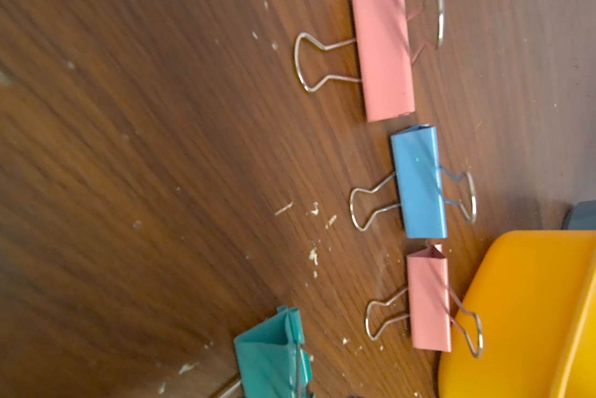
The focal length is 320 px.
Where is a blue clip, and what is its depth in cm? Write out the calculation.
Pixel: (418, 181)
Edges: (413, 126), (413, 238)
Size in pixels = 238 - 126 = 112 px
True size ≈ 5.3 cm
Depth = focal length · true size / size in pixels = 320 · 5.3 / 112 = 15.1 cm
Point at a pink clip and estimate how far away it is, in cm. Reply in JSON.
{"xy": [382, 42], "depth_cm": 13.2}
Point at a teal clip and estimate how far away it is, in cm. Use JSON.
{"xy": [274, 387], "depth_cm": 11.5}
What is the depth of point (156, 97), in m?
0.09
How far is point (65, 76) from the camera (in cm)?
8.1
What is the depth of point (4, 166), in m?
0.08
